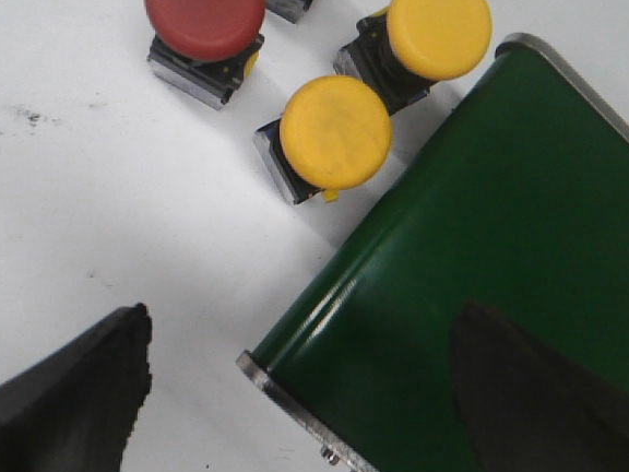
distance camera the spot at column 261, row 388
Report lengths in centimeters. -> 18.0
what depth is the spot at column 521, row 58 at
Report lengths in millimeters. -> 203
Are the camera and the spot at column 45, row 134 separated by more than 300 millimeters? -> no
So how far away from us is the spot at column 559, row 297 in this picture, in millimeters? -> 203
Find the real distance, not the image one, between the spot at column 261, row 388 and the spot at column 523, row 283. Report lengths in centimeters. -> 10.2
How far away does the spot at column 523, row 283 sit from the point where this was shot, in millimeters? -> 200
